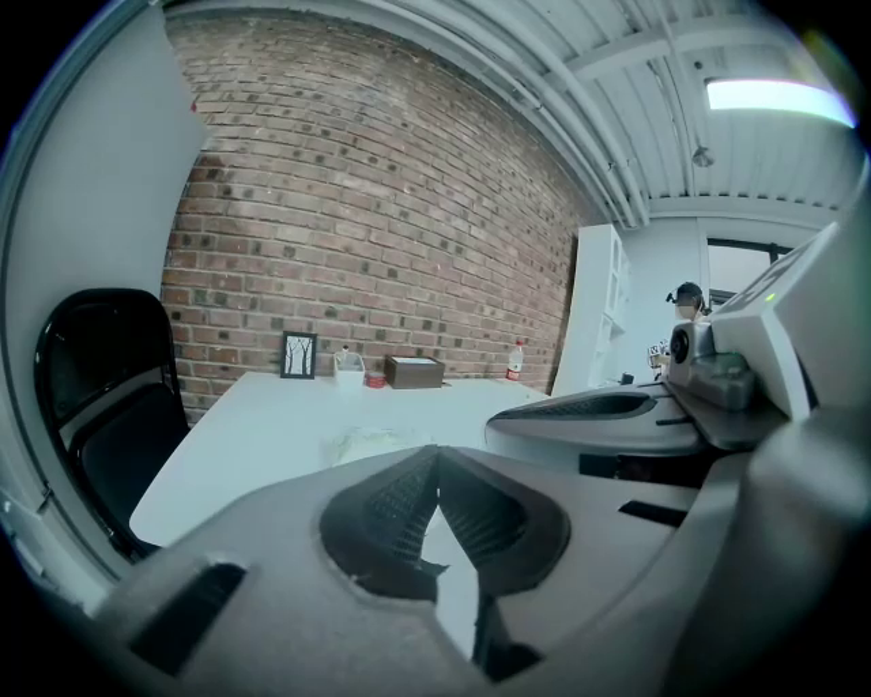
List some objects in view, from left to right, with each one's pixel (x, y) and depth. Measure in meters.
black picture frame: [304, 345]; 0.605 m
white basket: [350, 376]; 0.600 m
red container: [376, 380]; 0.660 m
brown tissue box: [400, 373]; 0.682 m
plastic bottle: [515, 364]; 0.930 m
white shelf: [600, 297]; 1.130 m

